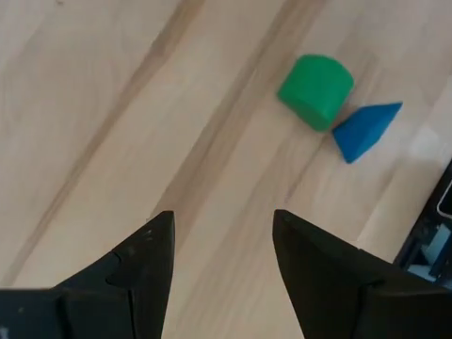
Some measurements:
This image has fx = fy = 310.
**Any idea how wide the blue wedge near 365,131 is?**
2.4 centimeters wide.

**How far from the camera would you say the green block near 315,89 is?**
I'd estimate 16.9 centimeters.

